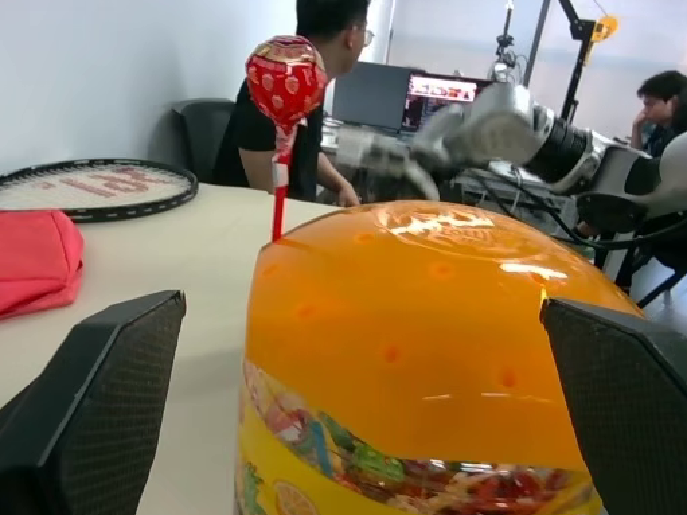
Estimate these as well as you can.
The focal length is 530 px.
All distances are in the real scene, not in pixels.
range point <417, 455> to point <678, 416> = 0.075 m.
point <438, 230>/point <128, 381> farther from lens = Point <438, 230>.
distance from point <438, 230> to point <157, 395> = 0.112 m.
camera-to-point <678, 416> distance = 0.066 m.
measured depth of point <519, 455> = 0.133 m.
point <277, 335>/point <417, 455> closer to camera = Point <417, 455>.
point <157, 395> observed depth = 0.086 m.
